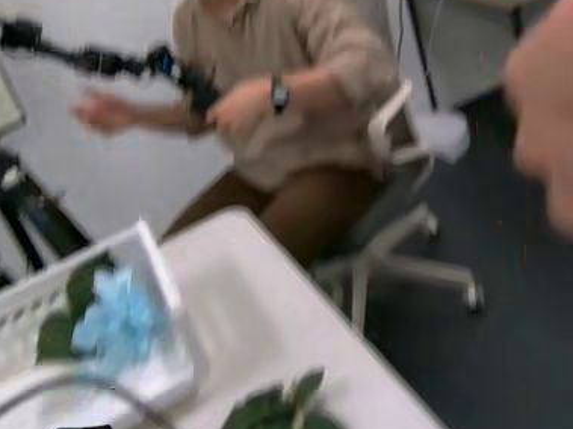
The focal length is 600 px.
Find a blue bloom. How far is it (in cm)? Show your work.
Position in the image: (121, 324)
Opposite edges: (103, 371), (137, 284)
Size in the image = sqrt((137 - 103)**2 + (371 - 284)**2) = 93 px
True size ~ 11.7 cm
Distance from the camera = focal length * true size / size in the image = 600 * 11.7 / 93 = 75.5 cm
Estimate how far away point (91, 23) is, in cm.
201.9
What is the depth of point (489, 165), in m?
2.403
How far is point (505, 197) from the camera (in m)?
2.181
